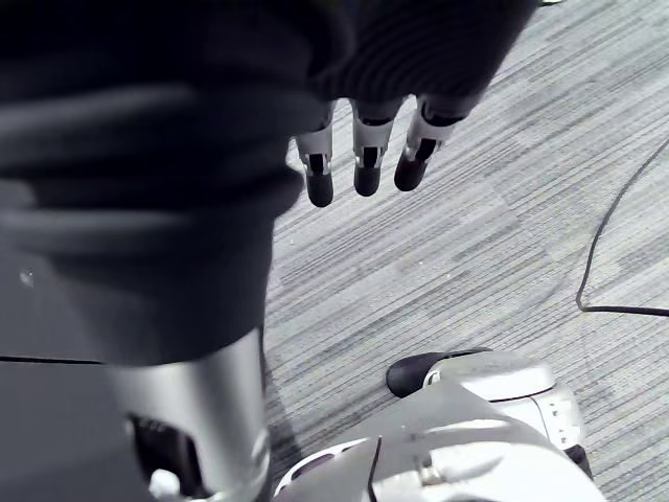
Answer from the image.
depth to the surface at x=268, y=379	67.3 centimetres
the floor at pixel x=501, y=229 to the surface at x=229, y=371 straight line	69.4 centimetres
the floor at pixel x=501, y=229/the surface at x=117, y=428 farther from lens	The floor at pixel x=501, y=229
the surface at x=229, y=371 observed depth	7.5 centimetres
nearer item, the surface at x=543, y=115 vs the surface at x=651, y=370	The surface at x=651, y=370
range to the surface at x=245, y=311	7.3 centimetres
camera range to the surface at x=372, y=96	7.6 centimetres
